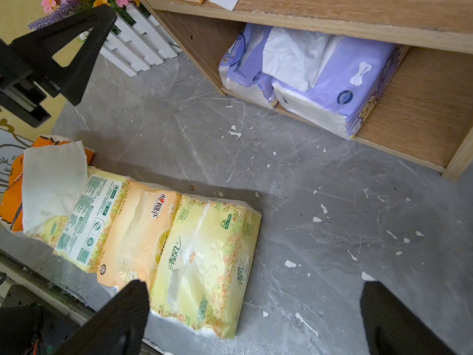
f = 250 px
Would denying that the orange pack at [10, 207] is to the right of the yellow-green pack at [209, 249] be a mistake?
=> No.
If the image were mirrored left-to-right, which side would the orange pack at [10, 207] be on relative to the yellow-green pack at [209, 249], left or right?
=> Right.
